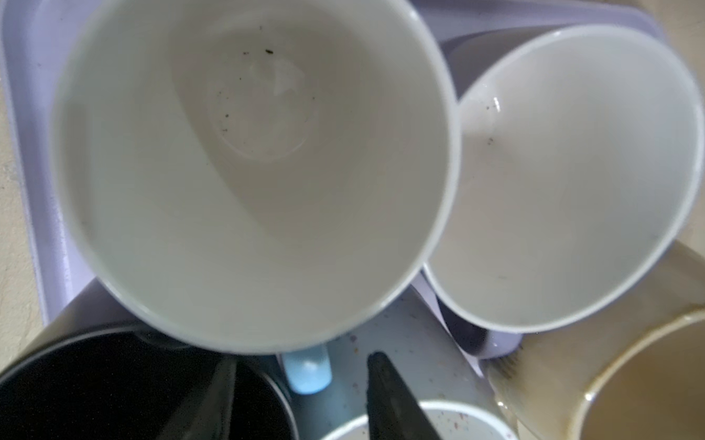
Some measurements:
[INFO] the spot at pixel (611, 307) or the spot at pixel (544, 17) farther away: the spot at pixel (544, 17)
[INFO] camera-to-spot at pixel (427, 42) distance: 6.9cm
[INFO] larger camera distance the spot at pixel (495, 377) or the spot at pixel (361, 310): the spot at pixel (495, 377)
[INFO] the spot at pixel (294, 355) vs the spot at pixel (332, 328) nearer: the spot at pixel (332, 328)
[INFO] true distance the spot at pixel (544, 17) to the spot at pixel (361, 310): 16.6cm
[INFO] point-to-point distance the spot at pixel (332, 328)–the spot at pixel (294, 355): 3.4cm
